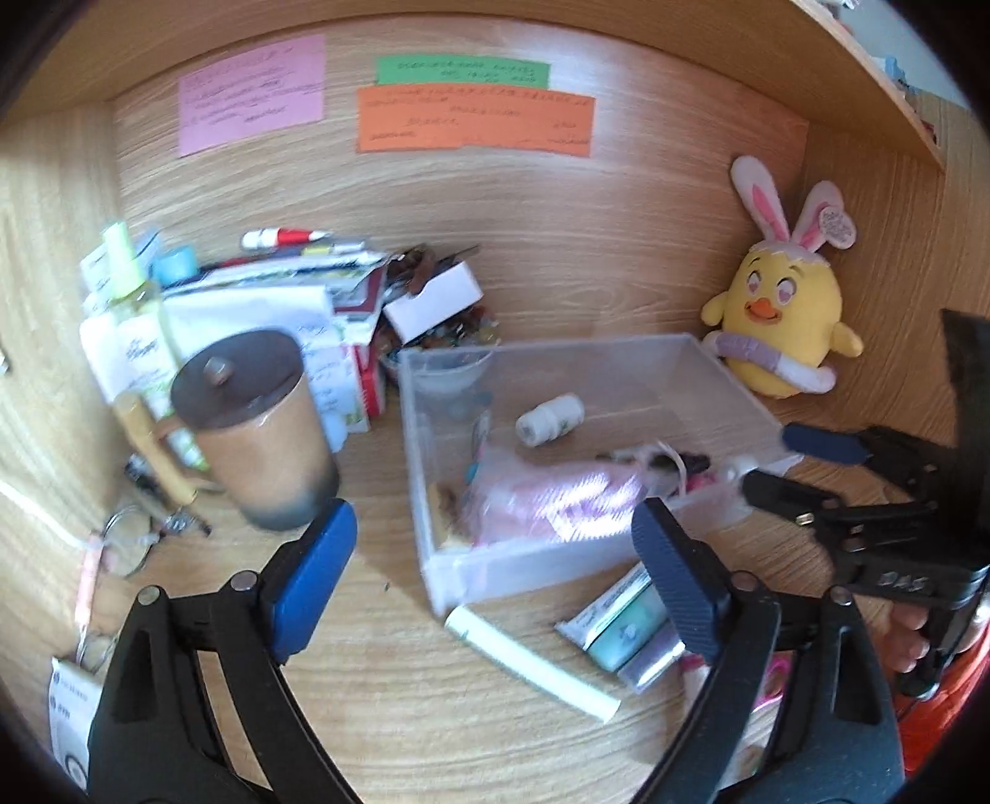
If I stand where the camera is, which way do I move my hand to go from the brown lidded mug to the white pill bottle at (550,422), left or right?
Right
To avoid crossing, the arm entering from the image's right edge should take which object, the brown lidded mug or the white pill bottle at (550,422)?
The white pill bottle
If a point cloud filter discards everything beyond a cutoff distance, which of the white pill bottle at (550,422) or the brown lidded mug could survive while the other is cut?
The brown lidded mug
